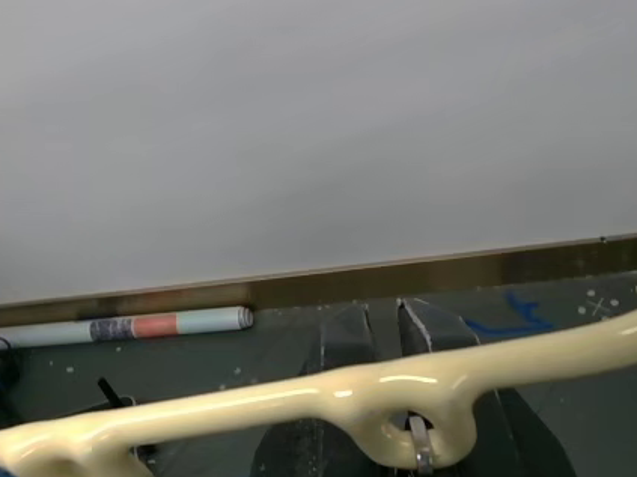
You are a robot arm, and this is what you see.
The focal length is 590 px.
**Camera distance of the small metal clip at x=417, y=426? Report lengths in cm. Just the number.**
6.3

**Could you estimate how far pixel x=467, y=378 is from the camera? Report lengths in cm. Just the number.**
6.0

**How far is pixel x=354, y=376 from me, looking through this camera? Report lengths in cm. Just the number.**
6.2

